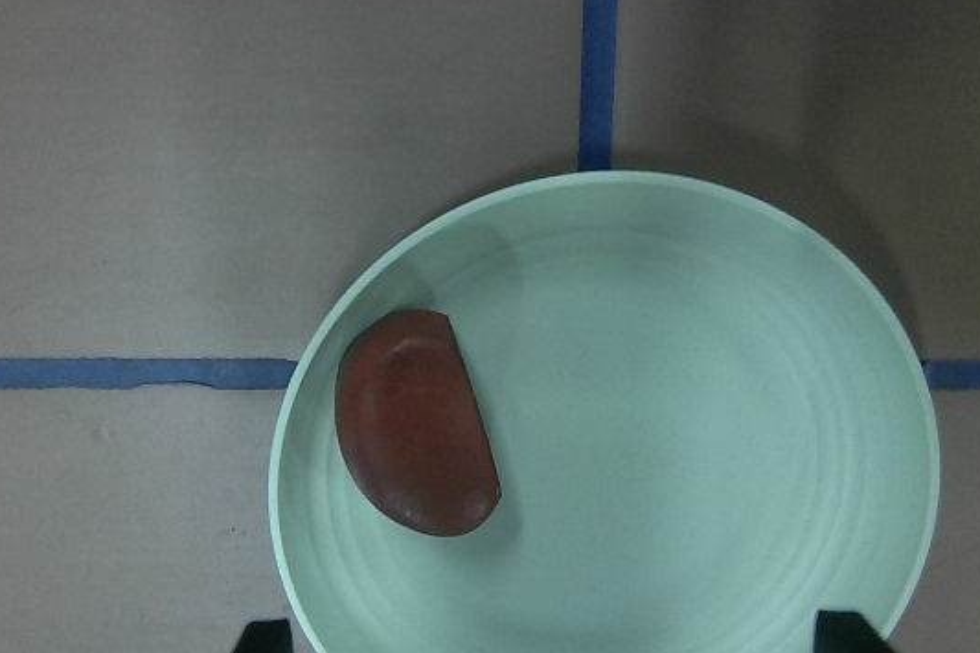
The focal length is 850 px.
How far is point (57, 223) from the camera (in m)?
0.26
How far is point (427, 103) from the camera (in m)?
0.25
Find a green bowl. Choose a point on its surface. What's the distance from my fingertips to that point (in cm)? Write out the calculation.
Where the fingertips would meet: at (547, 640), depth ~ 16.0 cm
Green bowl: at (716, 442), depth ~ 27.1 cm
Forward = object depth - fingertip depth = 27.1 - 16.0 = 11.1 cm
Right of the fingertips ~ 6.2 cm
Down from the fingertips ~ -2.3 cm
Distance = sqrt(forward**2 + right**2 + down**2) = sqrt(11.1**2 + 6.2**2 + (-2.3)**2) = 12.9 cm
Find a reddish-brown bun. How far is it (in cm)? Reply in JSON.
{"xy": [416, 449], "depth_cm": 23.1}
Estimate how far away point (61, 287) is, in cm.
26.0
